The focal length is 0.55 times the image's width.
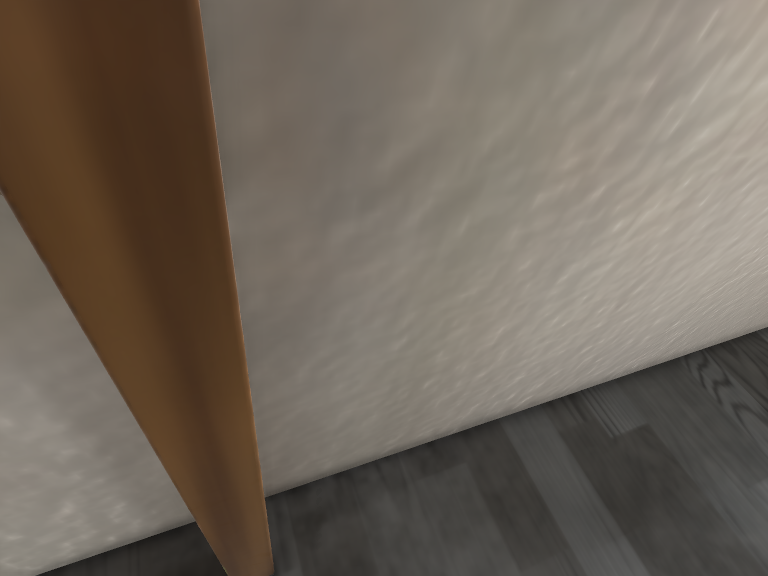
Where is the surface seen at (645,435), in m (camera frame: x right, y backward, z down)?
(0.437, -0.717, 0.247)

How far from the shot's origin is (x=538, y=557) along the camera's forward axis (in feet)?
1.855

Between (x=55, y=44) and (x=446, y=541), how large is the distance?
0.628m

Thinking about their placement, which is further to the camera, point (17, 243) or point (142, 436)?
point (142, 436)

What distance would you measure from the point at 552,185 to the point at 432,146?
111mm

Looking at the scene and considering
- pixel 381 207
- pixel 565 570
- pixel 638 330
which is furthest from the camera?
pixel 638 330

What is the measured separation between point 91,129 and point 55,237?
0.100ft

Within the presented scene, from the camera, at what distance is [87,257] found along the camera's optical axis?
10.8 centimetres

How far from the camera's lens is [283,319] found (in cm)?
29.7

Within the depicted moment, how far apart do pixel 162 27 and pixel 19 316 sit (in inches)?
8.22

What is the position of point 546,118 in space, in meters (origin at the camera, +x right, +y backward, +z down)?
(0.094, -0.249, -0.099)

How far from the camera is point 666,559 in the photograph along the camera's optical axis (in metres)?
0.590

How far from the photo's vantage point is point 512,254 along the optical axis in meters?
0.344

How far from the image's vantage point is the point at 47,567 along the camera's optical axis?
0.466 metres

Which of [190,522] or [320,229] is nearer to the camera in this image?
[320,229]

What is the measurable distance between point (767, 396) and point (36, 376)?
3.628 ft

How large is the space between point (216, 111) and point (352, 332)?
20.2 cm

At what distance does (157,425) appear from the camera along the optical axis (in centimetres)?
17.7

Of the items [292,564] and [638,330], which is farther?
[638,330]

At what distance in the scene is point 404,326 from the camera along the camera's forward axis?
1.199 feet

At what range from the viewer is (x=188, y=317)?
13.7cm

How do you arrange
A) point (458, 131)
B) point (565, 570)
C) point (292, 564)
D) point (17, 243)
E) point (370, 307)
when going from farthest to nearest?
point (565, 570) → point (292, 564) → point (370, 307) → point (458, 131) → point (17, 243)

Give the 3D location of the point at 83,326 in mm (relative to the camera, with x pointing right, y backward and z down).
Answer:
(-87, -124, 11)
